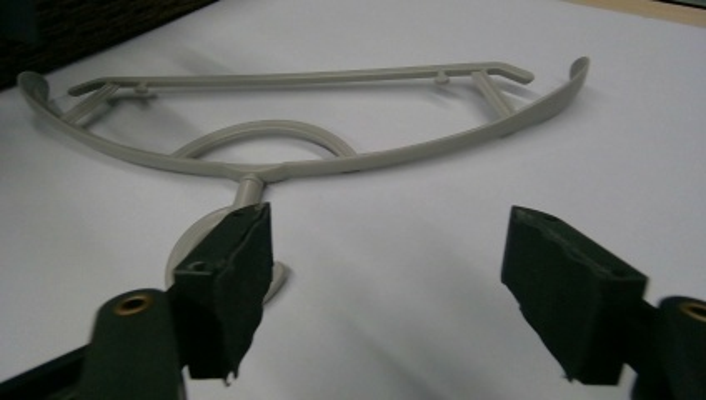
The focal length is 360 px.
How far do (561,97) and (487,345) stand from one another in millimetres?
167

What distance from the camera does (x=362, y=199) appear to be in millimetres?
204

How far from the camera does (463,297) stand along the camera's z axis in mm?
162

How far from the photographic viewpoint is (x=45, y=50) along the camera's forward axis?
0.323 m

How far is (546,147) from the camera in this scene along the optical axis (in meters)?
0.219

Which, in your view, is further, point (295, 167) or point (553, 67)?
point (553, 67)

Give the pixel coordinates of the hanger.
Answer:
(392,157)

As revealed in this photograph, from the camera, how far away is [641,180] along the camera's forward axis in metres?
0.196

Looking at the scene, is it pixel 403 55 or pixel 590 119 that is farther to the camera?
pixel 403 55

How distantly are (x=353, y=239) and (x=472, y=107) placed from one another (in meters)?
0.132

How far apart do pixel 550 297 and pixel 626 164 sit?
0.569 ft

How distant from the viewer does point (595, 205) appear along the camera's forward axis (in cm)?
18.8

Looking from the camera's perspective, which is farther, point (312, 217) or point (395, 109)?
point (395, 109)

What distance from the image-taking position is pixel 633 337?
66 mm

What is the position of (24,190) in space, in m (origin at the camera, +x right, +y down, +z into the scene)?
(-0.215, -0.006, 0.235)

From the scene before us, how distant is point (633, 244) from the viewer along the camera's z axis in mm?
172

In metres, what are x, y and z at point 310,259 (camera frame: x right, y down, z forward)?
(-0.021, 0.030, 0.182)

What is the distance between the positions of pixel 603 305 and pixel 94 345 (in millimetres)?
87
